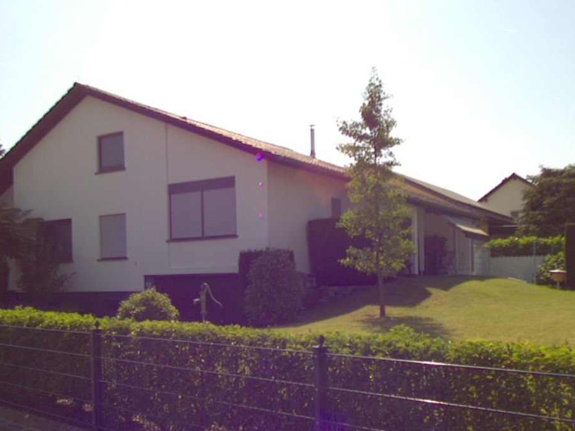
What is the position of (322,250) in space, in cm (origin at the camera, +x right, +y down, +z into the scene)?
(99, 102, 1843)

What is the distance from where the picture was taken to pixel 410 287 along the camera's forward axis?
57.0ft

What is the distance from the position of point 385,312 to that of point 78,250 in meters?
11.0

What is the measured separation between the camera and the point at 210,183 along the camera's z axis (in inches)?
708

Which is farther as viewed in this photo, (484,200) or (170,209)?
(484,200)

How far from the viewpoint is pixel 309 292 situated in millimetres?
16793

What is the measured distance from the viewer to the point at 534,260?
28.5 metres

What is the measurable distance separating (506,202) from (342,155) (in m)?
45.3

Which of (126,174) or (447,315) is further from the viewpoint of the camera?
(126,174)

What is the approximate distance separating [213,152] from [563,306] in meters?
9.97

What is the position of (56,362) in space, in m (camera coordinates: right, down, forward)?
(-2.39, 1.47, 6.31)

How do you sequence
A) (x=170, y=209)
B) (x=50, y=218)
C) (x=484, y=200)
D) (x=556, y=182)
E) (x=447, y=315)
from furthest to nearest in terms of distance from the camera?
(x=484, y=200) → (x=556, y=182) → (x=50, y=218) → (x=170, y=209) → (x=447, y=315)

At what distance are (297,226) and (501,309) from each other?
6119 mm

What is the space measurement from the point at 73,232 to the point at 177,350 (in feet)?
55.2

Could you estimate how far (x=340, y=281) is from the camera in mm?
18130

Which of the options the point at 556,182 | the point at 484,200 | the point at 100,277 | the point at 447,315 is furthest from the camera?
the point at 484,200

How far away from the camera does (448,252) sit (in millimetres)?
26968

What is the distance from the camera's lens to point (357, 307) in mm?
15767

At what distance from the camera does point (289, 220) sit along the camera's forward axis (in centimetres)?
1792

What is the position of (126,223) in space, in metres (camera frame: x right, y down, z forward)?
(-5.03, 0.23, 19.52)

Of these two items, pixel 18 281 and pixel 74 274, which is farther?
pixel 18 281

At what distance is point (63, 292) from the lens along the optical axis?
20.8 meters

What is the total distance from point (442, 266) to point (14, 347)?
21.8 metres
